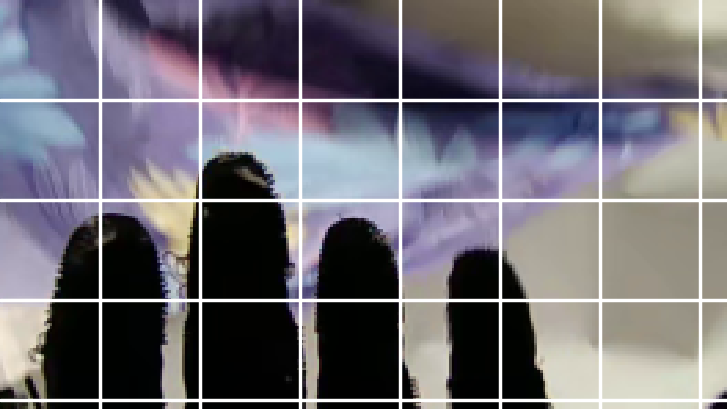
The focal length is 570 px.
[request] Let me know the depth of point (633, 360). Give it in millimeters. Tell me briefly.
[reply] 653 millimetres, roughly.
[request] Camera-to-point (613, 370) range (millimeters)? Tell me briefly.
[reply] Approximately 653 millimetres.
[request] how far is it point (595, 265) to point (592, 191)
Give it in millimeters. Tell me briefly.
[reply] It comes to 102 millimetres.
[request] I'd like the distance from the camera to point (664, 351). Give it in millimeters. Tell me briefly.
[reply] The depth is 657 millimetres.
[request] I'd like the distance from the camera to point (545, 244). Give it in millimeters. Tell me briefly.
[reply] Maybe 693 millimetres.
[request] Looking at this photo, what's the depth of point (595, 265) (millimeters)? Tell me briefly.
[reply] It's 689 millimetres away.
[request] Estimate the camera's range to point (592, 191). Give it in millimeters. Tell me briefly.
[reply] 732 millimetres or so.
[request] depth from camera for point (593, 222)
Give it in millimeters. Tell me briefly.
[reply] 711 millimetres, roughly.
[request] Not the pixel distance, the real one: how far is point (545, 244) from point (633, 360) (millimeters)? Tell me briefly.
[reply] Straight line: 169 millimetres.
